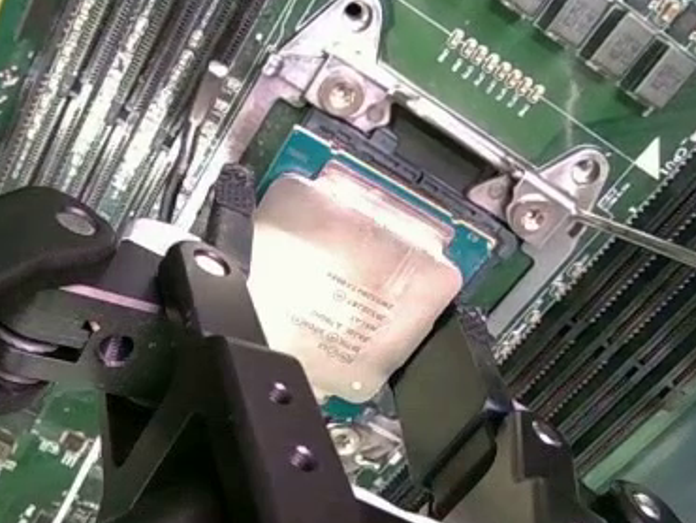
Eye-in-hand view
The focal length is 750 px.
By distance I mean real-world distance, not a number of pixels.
dist the spot at (117, 476) to the spot at (254, 143)?
Answer:
approx. 7.8 centimetres
Checking: how far is the spot at (117, 476) from my camera right now?
Answer:
approx. 9.8 centimetres
Please tell me the depth of the spot at (300, 0) as seen from the camera.
Answer:
approx. 14.3 centimetres
Of the spot at (209, 243) and the spot at (254, 143), which is a longer way from the camera?
Answer:
the spot at (254, 143)
Which is nearer in depth, the spot at (412, 454) or the spot at (646, 390)?
Answer:
the spot at (412, 454)
Tell me how far into the scene the spot at (552, 213) sits, measured from the camera.
Answer:
approx. 15.8 centimetres
Roughly how far is the spot at (209, 243) from the spot at (552, 213) in the actual scene?
Answer:
approx. 7.3 centimetres
Work out how far the spot at (646, 390) is from the spot at (412, 454).
Answer:
approx. 7.3 centimetres
